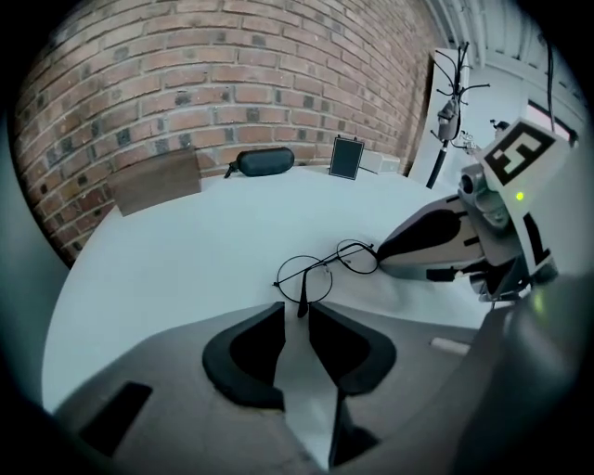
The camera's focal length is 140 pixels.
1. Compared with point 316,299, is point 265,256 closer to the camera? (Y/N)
N.
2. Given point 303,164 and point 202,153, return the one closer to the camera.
Point 202,153, I think.
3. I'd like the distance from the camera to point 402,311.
Estimated at 0.112 meters.
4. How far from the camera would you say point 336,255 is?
About 0.167 meters from the camera.
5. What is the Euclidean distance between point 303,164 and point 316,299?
0.518 meters or so.
